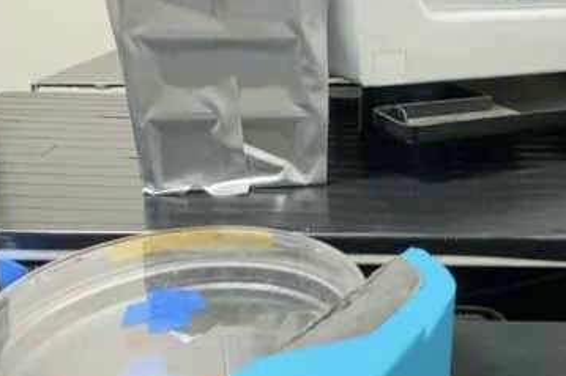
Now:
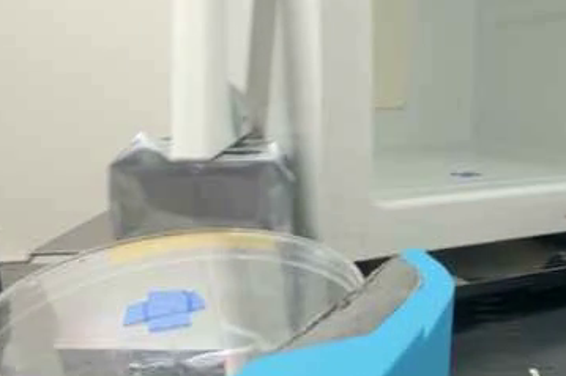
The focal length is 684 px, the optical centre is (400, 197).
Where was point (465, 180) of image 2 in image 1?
[524, 2]
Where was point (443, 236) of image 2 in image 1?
[500, 62]
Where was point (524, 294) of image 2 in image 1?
out of view
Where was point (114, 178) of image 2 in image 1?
out of view
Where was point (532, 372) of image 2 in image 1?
out of view
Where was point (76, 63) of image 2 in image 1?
out of view
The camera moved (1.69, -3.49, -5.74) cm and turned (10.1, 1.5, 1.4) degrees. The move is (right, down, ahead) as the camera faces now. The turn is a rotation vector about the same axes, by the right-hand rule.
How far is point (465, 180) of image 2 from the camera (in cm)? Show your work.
Same point in image 1: (524, 2)
Lens distortion: small
With the camera's turn undone = (524, 2) rotated by (-10.1, -1.5, -1.4) degrees = (499, 125)
Parallax in y = 125 - 180 = -55 px
Pixels from centre = 125 - 197 = -72 px
Depth = (focal length * move down - pixels from centre * move ahead) / parallax = (684 * (-3.49) - (-72) * (-5.74)) / (-55) = (-2387.16 - 413.28) / (-55) = -2800.44 / (-55) = 50.9 cm
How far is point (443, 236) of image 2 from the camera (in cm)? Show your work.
Same point in image 1: (500, 62)
Lens distortion: small
With the camera's turn undone = (500, 62) rotated by (-10.1, -1.5, -1.4) degrees = (478, 182)
Parallax in y = 182 - 236 = -54 px
Pixels from centre = 182 - 197 = -15 px
Depth = (focal length * move down - pixels from centre * move ahead) / parallax = (684 * (-3.49) - (-15) * (-5.74)) / (-54) = (-2387.16 - 86.1) / (-54) = -2473.26 / (-54) = 45.8 cm
